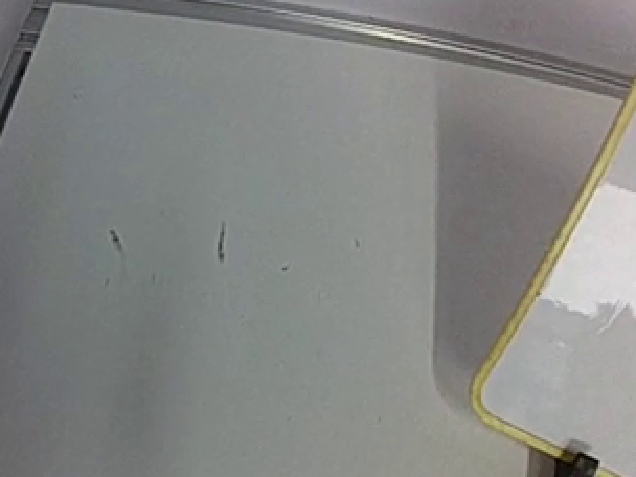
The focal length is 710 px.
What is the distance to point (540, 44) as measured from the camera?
58.4 cm

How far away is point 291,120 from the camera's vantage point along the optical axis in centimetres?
48.1

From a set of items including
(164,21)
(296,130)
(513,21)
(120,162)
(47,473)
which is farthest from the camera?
(513,21)

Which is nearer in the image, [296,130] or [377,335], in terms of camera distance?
[377,335]

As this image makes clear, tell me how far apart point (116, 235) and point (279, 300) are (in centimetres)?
10.5

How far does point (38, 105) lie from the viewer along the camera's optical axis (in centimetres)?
45.0

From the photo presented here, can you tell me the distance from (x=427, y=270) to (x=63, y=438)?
0.237m

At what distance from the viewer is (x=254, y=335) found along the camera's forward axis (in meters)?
0.398

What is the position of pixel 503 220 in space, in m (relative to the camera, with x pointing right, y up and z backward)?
(0.125, 0.012, -0.472)

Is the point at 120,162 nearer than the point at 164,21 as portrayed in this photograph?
Yes

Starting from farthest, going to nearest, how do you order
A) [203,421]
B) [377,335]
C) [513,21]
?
1. [513,21]
2. [377,335]
3. [203,421]

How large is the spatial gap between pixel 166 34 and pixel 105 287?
209 millimetres

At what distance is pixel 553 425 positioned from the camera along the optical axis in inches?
14.34

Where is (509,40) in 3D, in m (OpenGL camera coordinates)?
(0.166, 0.167, -0.582)

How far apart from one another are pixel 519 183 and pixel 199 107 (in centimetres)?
22.9

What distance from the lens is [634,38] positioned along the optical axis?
568 millimetres

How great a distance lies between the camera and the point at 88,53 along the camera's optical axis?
48.1 cm

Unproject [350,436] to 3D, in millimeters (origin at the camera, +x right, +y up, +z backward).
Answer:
(19, -107, -380)

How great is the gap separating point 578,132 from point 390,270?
0.210m

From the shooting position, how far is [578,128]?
0.531 meters

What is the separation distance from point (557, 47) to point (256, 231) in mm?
332

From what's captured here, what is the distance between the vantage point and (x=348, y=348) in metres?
0.405

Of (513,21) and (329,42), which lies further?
(513,21)
